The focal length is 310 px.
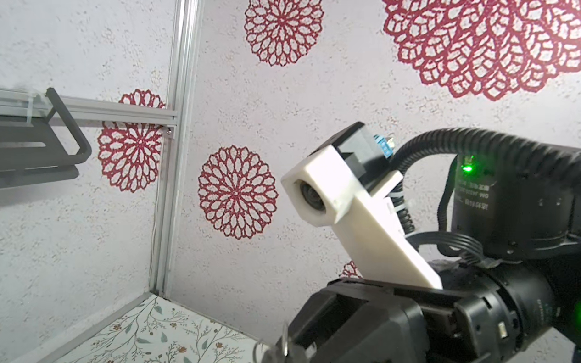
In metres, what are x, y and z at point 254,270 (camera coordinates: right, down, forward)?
(-0.088, 0.199, 0.732)

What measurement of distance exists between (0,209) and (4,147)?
0.131 meters

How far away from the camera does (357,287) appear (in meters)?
0.167

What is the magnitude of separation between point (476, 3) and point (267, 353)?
25.17 inches

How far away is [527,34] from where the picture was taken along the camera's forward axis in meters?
0.518

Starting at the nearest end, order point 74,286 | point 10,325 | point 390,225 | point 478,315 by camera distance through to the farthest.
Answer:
point 478,315, point 390,225, point 10,325, point 74,286

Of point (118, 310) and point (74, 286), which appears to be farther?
point (118, 310)

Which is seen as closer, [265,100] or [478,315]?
[478,315]

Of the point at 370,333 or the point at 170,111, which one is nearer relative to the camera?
the point at 370,333

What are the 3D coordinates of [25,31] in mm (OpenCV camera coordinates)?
(-364, -193, 420)

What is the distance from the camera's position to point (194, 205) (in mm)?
762

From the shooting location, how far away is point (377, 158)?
6.07 inches

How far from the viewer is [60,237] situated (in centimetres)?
54.0

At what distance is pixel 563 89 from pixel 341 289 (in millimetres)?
570

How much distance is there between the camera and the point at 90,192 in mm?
575

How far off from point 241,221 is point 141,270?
282 mm

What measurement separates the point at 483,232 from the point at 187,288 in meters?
0.772

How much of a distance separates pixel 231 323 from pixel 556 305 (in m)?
0.719

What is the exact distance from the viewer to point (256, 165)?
27.42 inches

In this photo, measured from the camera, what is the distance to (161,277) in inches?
31.24

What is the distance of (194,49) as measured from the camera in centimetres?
69.9

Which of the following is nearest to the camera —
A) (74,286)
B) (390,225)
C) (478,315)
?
(478,315)

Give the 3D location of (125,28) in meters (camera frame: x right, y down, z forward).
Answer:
(-0.304, -0.262, 0.566)
